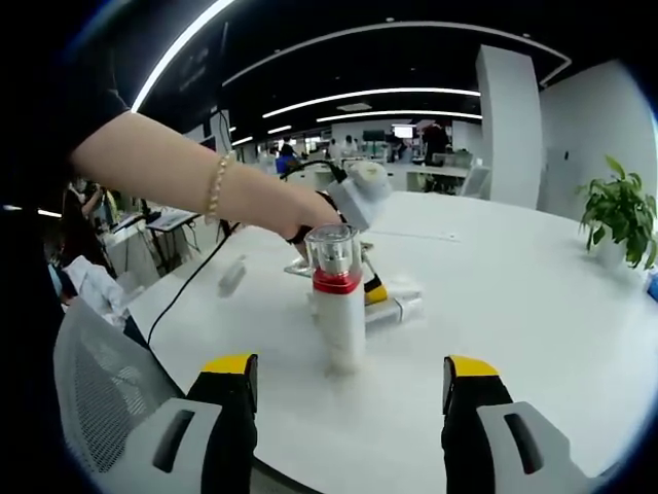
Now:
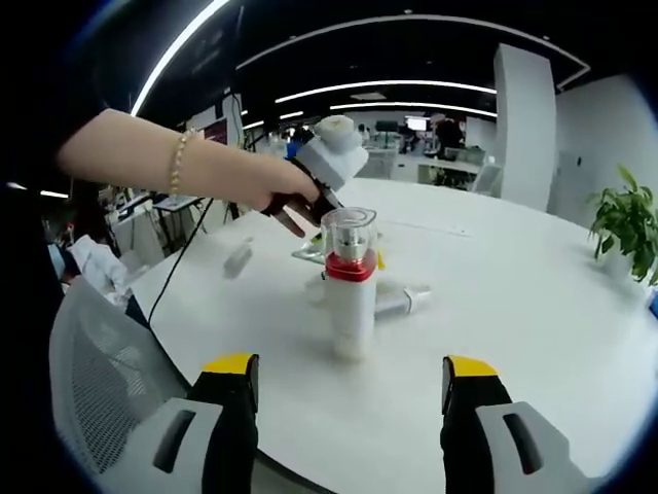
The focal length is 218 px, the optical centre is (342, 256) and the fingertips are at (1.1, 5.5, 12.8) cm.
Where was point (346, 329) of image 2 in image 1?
[338, 341]
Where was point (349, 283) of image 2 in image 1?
[335, 296]
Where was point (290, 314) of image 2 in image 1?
[284, 328]
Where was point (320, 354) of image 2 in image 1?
[315, 365]
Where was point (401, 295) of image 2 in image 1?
[392, 304]
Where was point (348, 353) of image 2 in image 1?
[340, 364]
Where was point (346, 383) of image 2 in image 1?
[341, 393]
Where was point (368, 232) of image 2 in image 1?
[352, 245]
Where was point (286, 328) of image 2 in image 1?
[281, 342]
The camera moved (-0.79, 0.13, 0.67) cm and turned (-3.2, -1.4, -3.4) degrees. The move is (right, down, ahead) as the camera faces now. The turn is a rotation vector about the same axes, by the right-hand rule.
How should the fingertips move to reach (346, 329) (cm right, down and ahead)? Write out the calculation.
Match in image 1: (338, 341)
Lens distortion: small
Without the rotation = (338, 341) rotated by (3.2, 1.4, 3.4) degrees = (339, 327)
Parallax in x = 339 − 346 = -7 px, too small to triangulate
Estimated depth ≈ 20.0 cm
Right of the camera ≈ 0.4 cm
Down from the camera ≈ 7.0 cm
Offset = (right, down, depth) − fingertips = (0.4, 7.0, 20.0) − (1.1, 5.5, 12.8) = (-0.7, 1.5, 7.2) cm
If I closed now, would that point be between the fingertips? no
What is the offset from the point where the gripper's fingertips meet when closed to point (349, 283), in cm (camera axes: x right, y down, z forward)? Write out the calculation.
Match in image 1: (335, 296)
Lens distortion: too large to triangulate
Estimated depth ≈ 17.1 cm
Right of the camera = (x − centre x) × depth / focal length = (349 − 342) × 17.1 / 218 = 0.5 cm
Down from the camera = (y − centre y) × depth / focal length = (283 − 256) × 17.1 / 218 = 2.1 cm
Offset = (right, down, depth) − fingertips = (0.5, 2.1, 17.1) − (1.1, 5.5, 12.8) = (-0.6, -3.4, 4.3) cm
If I closed now, would that point be between the fingertips? no
